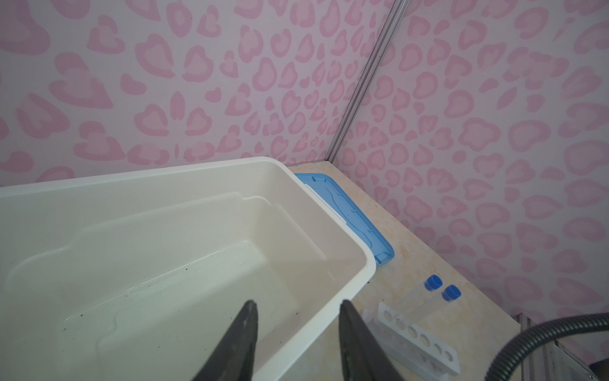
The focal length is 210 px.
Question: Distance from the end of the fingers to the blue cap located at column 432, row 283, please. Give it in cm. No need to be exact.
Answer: The distance separating the blue cap located at column 432, row 283 from the fingertips is 28 cm.

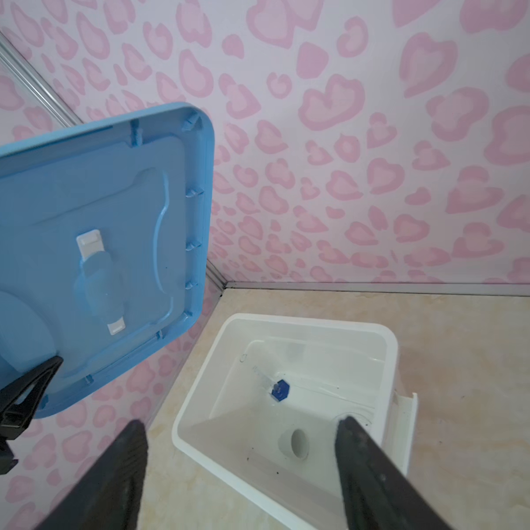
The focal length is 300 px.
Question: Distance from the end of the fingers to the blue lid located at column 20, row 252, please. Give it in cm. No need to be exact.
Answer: The distance separating the blue lid located at column 20, row 252 from the fingertips is 22 cm.

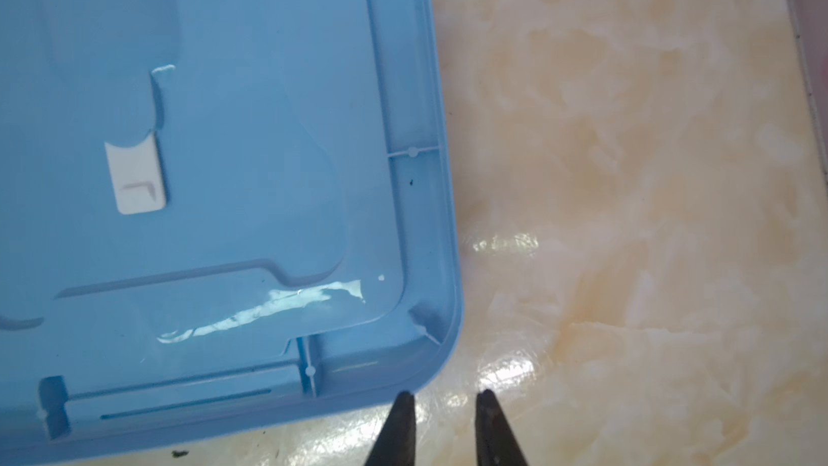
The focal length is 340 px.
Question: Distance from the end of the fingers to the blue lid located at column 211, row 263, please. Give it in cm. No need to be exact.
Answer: The distance separating the blue lid located at column 211, row 263 from the fingertips is 11 cm.

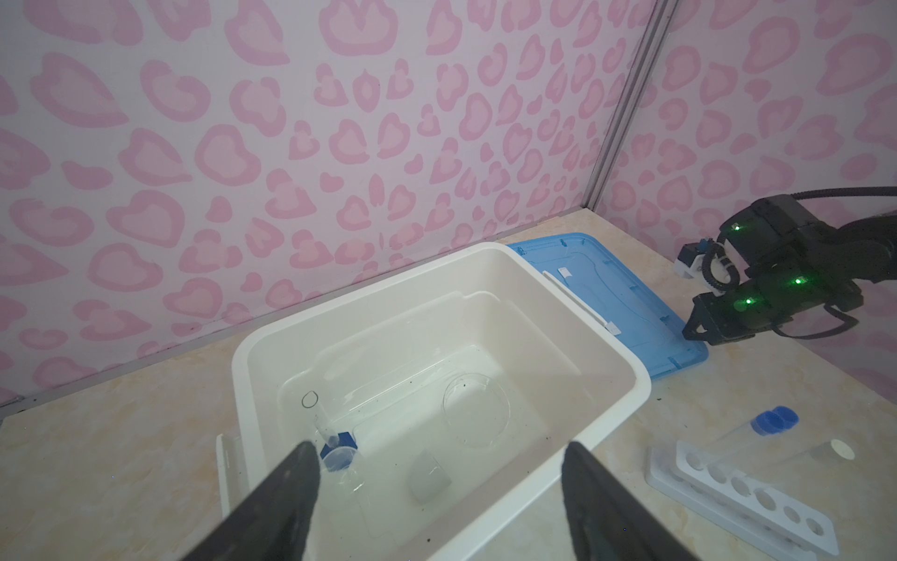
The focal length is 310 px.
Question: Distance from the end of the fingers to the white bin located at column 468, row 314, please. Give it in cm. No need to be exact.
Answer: The distance separating the white bin located at column 468, row 314 from the fingertips is 37 cm.

